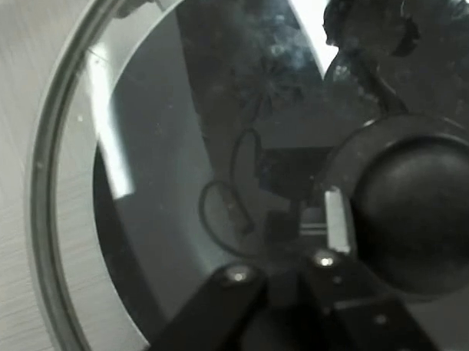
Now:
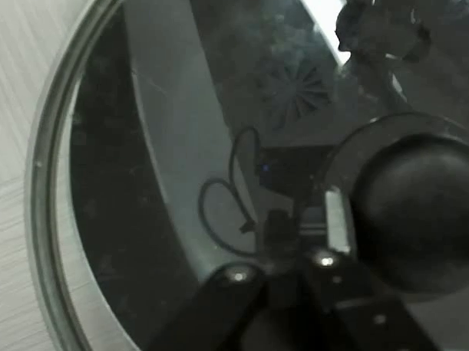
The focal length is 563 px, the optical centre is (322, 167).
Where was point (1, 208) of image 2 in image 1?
hidden
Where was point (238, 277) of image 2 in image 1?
on the gripper
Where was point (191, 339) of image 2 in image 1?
on the gripper
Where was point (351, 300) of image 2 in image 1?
on the gripper
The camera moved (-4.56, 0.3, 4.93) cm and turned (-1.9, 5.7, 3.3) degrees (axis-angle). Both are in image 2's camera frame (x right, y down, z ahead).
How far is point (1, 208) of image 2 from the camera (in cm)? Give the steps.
Same point in image 1: hidden, so can't triangulate
Depth by eye ≈ 34.7 cm
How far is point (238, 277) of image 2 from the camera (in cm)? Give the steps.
Same point in image 1: it moves with the camera, so can't triangulate
Depth by eye ≈ 11.6 cm
